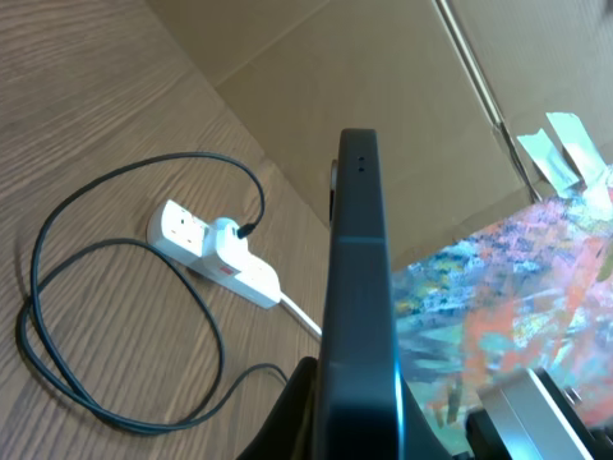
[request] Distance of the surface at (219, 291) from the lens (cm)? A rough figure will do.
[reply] Approximately 52cm.
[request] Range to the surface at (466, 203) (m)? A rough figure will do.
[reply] 0.94m from the camera.
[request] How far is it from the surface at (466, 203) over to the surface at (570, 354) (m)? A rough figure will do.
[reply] I'd say 0.66m.
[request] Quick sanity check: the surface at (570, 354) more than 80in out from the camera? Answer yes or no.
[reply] No
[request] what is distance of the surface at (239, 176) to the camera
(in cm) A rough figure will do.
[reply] The surface at (239, 176) sits about 72cm away.
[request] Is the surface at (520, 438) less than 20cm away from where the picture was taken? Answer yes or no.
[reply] Yes
